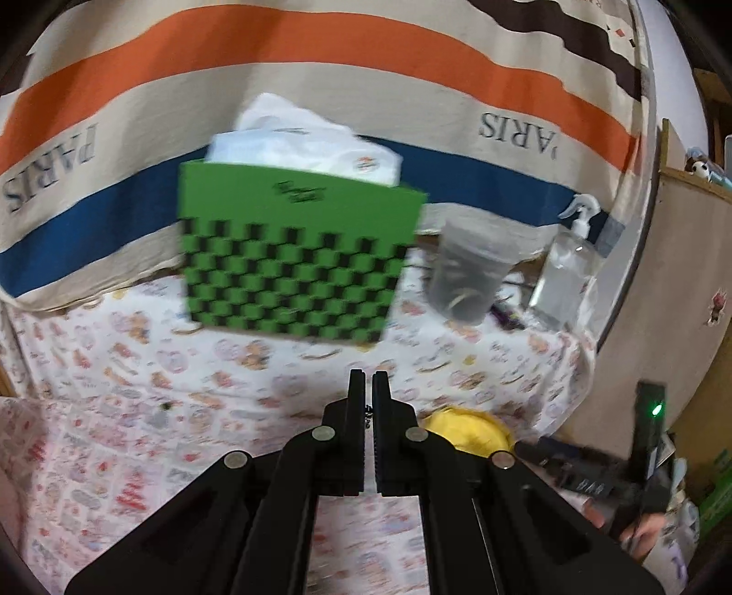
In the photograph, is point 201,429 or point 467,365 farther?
point 467,365

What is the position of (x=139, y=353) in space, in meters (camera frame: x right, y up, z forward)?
(-0.243, -0.051, 0.229)

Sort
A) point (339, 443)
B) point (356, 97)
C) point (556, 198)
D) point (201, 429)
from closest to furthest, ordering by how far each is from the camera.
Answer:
point (339, 443), point (356, 97), point (201, 429), point (556, 198)

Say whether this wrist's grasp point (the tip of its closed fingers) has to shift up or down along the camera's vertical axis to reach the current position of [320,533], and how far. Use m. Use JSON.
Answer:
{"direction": "down", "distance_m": 0.171}

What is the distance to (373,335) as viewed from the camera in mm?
240

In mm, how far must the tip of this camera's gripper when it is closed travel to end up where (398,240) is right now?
108

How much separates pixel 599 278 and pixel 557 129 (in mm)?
241

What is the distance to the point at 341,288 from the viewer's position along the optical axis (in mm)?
211

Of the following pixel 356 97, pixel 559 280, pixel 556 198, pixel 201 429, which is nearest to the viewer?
pixel 356 97

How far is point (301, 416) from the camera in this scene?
1.018 feet

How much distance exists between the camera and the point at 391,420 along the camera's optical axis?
8.8 centimetres

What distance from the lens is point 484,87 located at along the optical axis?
0.763 feet

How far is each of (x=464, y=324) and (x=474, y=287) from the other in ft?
0.150

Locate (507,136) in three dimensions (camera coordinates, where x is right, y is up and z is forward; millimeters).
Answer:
(172, 203, 261)

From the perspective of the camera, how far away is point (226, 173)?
0.152 metres

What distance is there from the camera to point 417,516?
0.219 m

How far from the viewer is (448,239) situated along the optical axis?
28.3 centimetres

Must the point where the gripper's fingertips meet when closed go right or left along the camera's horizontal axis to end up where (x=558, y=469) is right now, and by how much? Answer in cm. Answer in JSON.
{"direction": "right", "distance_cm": 15.2}

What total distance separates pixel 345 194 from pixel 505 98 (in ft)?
0.856

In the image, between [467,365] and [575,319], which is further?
[575,319]

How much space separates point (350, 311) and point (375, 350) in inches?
2.74

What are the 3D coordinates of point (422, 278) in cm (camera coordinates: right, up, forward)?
(7.7, 3.6, 36.4)

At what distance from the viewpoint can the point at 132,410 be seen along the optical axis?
23.4 cm

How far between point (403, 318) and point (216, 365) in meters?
0.197

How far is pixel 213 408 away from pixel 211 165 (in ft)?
0.865

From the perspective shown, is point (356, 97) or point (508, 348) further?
point (508, 348)

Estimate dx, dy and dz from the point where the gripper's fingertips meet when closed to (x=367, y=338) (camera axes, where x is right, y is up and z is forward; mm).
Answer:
(3, 7, 110)
